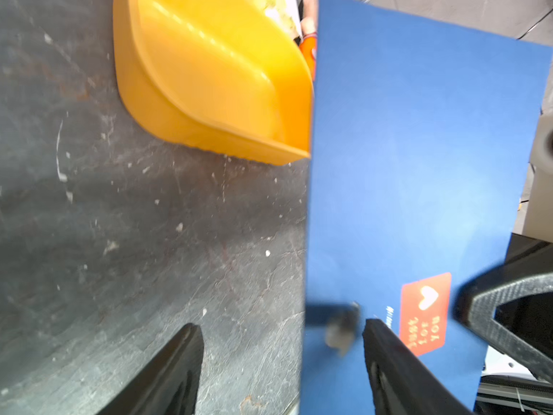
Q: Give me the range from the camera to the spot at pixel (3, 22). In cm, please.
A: 15.3 centimetres
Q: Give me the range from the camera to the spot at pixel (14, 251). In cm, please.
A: 13.7 centimetres
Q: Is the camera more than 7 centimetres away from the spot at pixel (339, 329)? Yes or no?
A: yes
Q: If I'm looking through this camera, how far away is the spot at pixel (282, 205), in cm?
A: 32.9 centimetres
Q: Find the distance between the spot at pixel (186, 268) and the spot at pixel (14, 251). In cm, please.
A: 10.2 centimetres
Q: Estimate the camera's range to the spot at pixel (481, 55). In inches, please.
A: 3.3 inches
